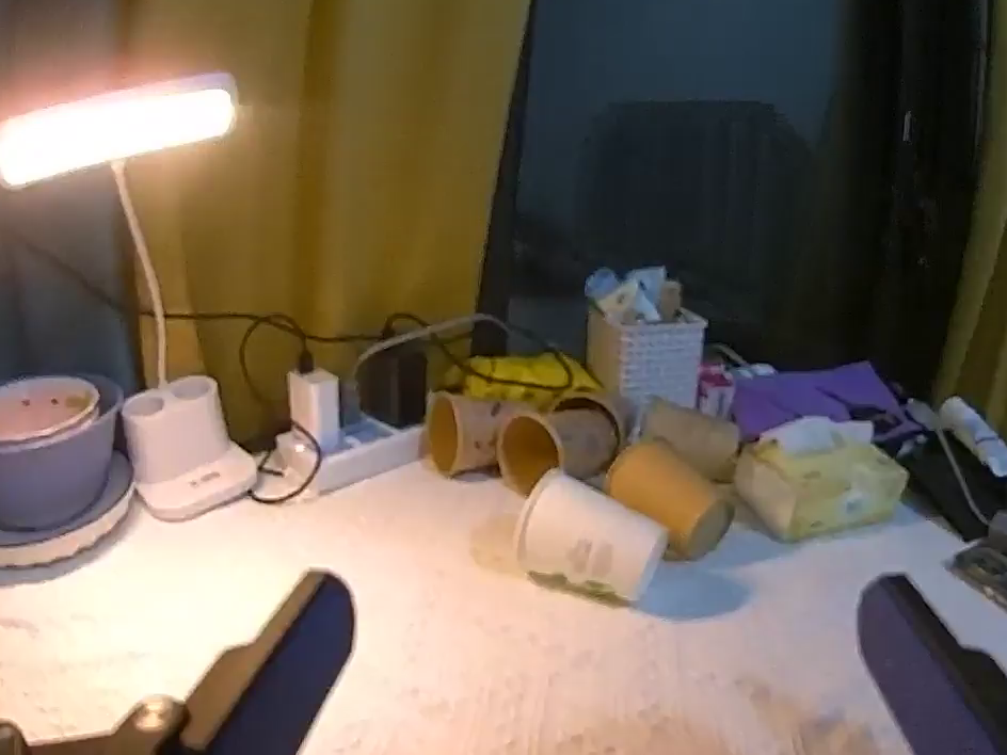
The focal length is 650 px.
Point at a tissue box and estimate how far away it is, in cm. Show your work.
Position in the image: (840, 486)
Opposite edges: (819, 449), (825, 533)
Apparent size = sqrt((825 - 819)^2 + (533 - 449)^2) = 84 px
Real size: about 6.8 cm
Depth = focal length * real size / apparent size = 650 * 6.8 / 84 = 52.6 cm
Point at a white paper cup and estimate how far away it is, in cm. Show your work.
Position in the image: (579, 540)
Opposite edges: (521, 510), (651, 577)
Apparent size = sqrt((651 - 521)^2 + (577 - 510)^2) = 146 px
Real size: about 9.1 cm
Depth = focal length * real size / apparent size = 650 * 9.1 / 146 = 40.5 cm
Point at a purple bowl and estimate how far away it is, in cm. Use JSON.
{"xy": [46, 481], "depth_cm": 32.4}
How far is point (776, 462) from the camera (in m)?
0.51
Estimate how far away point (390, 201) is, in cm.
52.4
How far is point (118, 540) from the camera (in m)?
0.38
